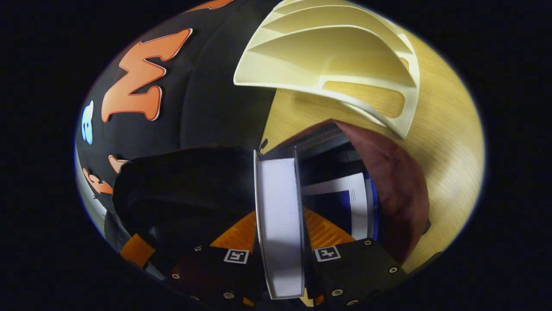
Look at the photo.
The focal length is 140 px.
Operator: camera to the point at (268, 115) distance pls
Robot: 0.505 metres
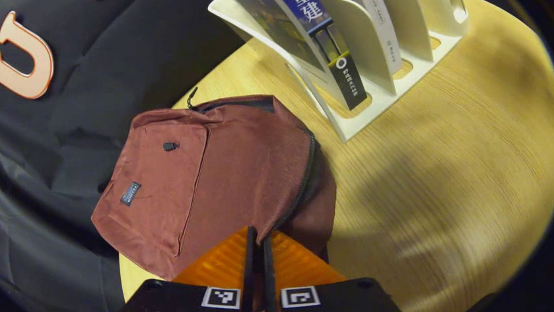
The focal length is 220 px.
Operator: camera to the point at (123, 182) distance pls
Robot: 0.304 metres
